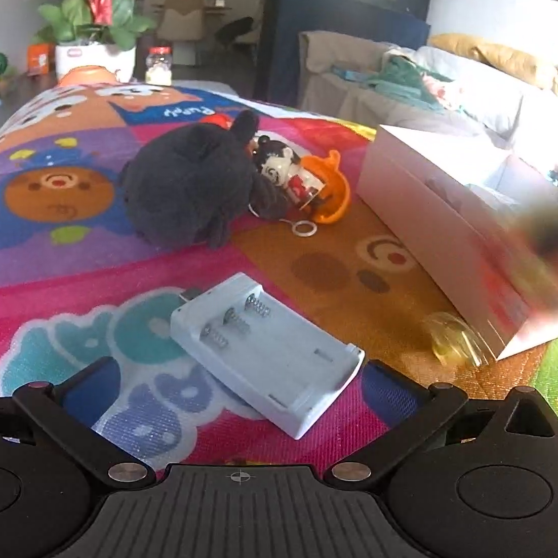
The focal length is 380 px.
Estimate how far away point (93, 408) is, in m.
0.106
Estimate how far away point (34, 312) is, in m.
0.166
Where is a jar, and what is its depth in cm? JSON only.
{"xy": [159, 70], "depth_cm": 104.5}
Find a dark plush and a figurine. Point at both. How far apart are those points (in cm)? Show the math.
Dark plush: pixel (187, 189), depth ≈ 19.4 cm
Figurine: pixel (288, 171), depth ≈ 25.3 cm
Offset in the image plane ≈ 6.6 cm
Depth offset = 25.3 - 19.4 = 5.9 cm
Straight-line distance = sqrt(offset in the image plane^2 + depth offset^2) = sqrt(6.6^2 + 5.9^2) = 8.9 cm
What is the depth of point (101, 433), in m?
0.130
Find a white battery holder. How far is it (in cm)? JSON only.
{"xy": [263, 357], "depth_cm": 15.3}
